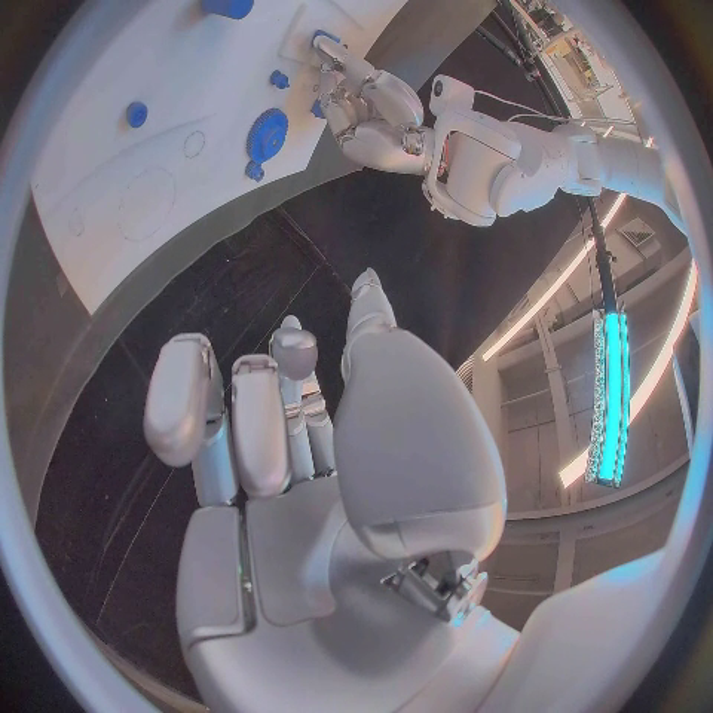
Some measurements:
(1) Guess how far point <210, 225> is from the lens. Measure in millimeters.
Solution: Looks like 225 millimeters.
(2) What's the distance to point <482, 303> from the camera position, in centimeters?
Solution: Approximately 100.2 centimeters.
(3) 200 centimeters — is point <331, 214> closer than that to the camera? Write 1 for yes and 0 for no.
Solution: 1
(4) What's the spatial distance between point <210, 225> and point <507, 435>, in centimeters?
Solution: I get 317.5 centimeters.
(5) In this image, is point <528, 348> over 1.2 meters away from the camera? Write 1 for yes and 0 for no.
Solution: 1
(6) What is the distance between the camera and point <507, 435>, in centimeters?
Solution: It's 213.2 centimeters away.
